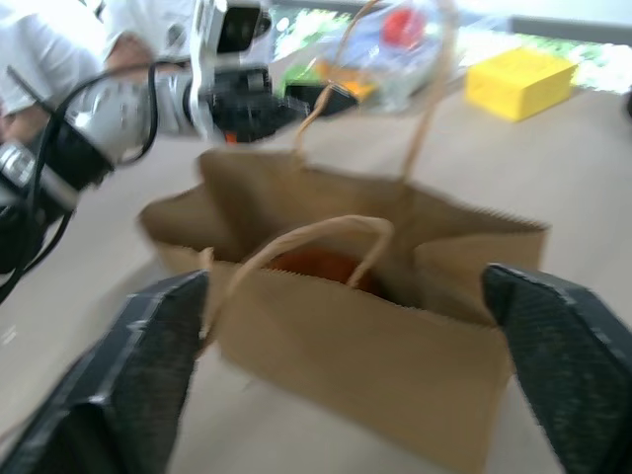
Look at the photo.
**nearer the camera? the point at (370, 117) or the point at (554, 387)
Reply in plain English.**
The closer one is the point at (554, 387).

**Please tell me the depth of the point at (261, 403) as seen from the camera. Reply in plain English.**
Somewhere near 27.8cm.

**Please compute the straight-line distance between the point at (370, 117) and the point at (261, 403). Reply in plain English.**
I get 44.1cm.

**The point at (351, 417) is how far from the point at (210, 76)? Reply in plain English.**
The distance is about 27.8cm.

